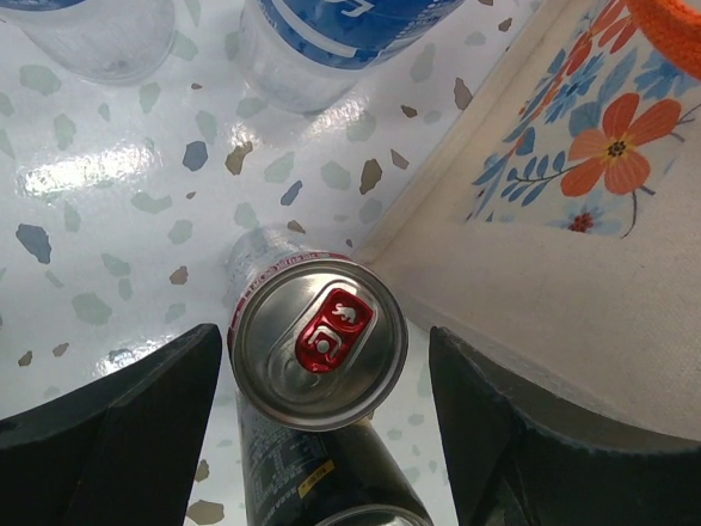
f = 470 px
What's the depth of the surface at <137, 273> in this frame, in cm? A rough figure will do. 24 centimeters from the camera.
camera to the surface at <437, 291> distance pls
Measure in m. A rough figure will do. The surface at <437, 291> sits about 0.22 meters away.
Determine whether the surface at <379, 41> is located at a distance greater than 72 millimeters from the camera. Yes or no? Yes.
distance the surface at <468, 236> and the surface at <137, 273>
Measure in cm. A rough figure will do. I'd say 17 centimeters.
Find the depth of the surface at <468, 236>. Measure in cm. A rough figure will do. Looks like 22 centimeters.
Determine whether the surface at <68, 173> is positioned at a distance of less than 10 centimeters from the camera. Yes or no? No.
